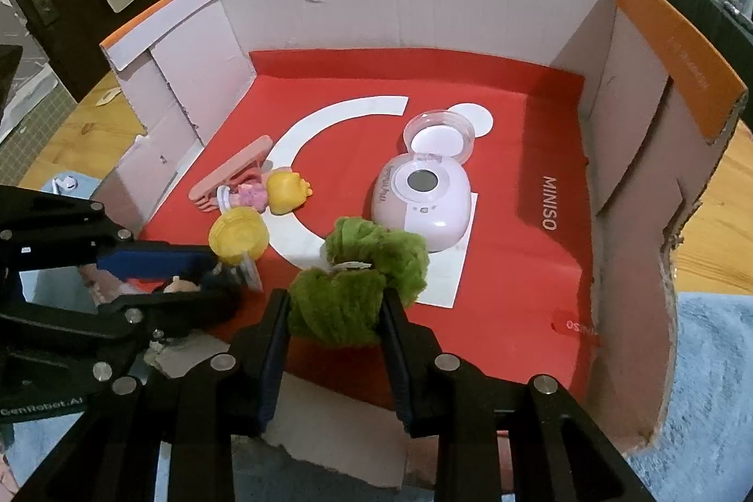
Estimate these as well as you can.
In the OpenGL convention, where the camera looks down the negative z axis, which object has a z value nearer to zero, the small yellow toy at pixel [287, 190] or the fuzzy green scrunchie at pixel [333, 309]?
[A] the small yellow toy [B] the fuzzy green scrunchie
B
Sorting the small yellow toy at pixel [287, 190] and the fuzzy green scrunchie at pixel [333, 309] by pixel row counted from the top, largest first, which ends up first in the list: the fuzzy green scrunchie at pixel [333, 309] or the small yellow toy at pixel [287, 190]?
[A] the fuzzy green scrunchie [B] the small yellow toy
A
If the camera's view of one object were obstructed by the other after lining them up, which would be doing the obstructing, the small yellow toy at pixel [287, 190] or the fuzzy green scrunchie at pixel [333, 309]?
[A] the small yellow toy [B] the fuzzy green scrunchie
B
